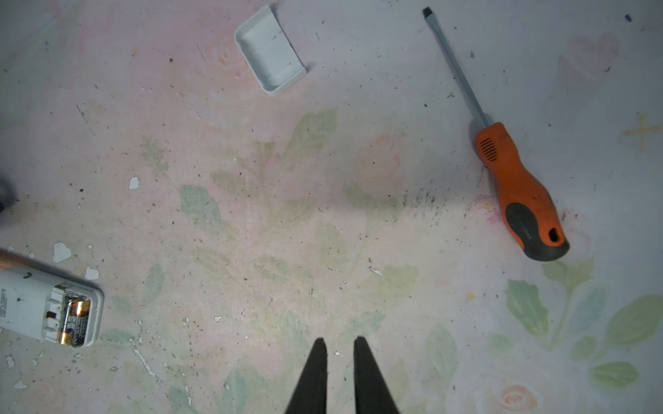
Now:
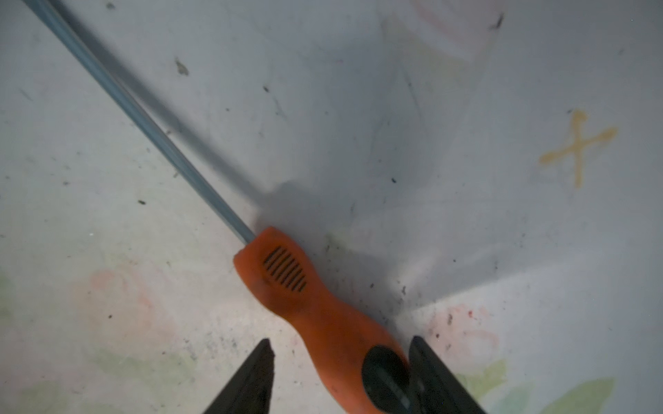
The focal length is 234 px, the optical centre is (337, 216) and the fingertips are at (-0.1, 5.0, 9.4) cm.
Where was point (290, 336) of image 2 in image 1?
[467, 203]
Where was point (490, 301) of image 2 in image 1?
[589, 210]
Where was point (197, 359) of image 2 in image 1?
[406, 205]
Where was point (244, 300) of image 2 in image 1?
[451, 172]
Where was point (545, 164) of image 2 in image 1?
[625, 135]
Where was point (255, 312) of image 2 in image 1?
[454, 181]
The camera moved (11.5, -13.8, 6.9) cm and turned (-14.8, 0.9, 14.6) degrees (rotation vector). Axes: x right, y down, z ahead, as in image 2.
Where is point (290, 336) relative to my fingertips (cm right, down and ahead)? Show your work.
Same point in image 1: (467, 203)
Lens distortion: small
Without the rotation = (467, 203) rotated by (14.8, -0.9, -14.6) degrees = (455, 106)
Shift in y = 106 - 336 = -230 px
Pixels from centre = 106 - 216 = -110 px
Depth = (focal length · move down - pixels from centre · move ahead) / shift = (234 · (-13.8) - (-110) · 6.9) / (-230) = (-3229.2 - (-759)) / (-230) = -2470.2 / (-230) = 10.7 cm
Right of the camera ≈ -2.1 cm
Down from the camera ≈ 5.1 cm
Offset = (right, down, depth) - fingertips = (-2.1, 5.1, 10.7) - (-0.1, 5.0, 9.4) = (-2.0, 0.1, 1.3) cm
If I closed now, would that point be between the fingertips? maybe
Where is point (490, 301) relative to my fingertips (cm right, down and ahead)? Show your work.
Same point in image 1: (589, 210)
Lens distortion: small
Without the rotation = (589, 210) rotated by (14.8, -0.9, -14.6) degrees = (582, 81)
Shift in y = 81 - 301 = -220 px
Pixels from centre = 81 - 216 = -135 px
Depth = (focal length · move down - pixels from centre · move ahead) / shift = (234 · (-13.8) - (-135) · 6.9) / (-220) = (-3229.2 - (-931.5)) / (-220) = -2297.7 / (-220) = 10.4 cm
Right of the camera ≈ 6.8 cm
Down from the camera ≈ 3.6 cm
Offset = (right, down, depth) - fingertips = (6.8, 3.6, 10.4) - (-0.1, 5.0, 9.4) = (6.9, -1.4, 1.0) cm
If I closed now, would that point be between the fingertips? no
